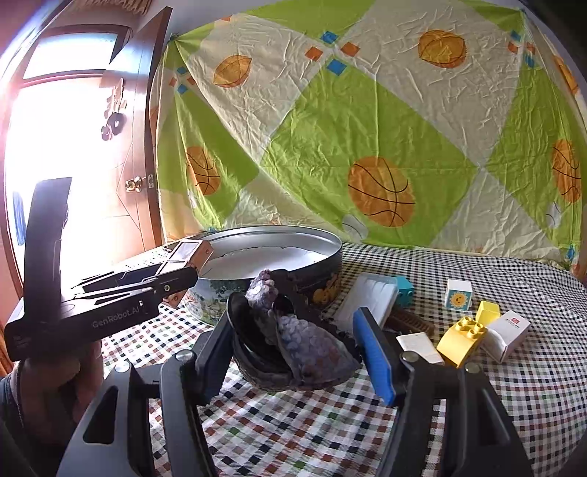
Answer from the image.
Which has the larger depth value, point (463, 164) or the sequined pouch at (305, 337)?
point (463, 164)

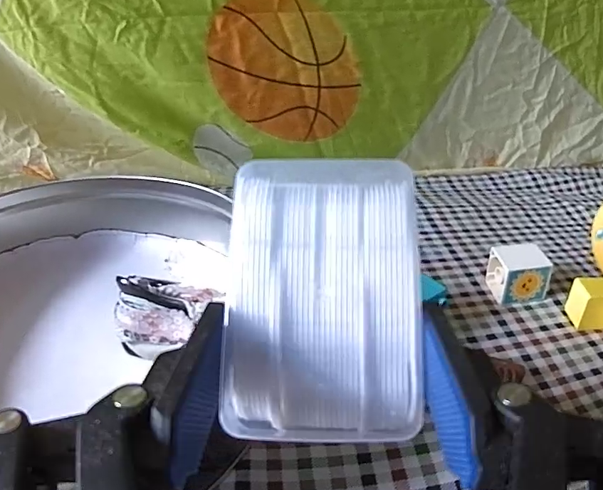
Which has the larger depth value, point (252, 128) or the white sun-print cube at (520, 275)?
point (252, 128)

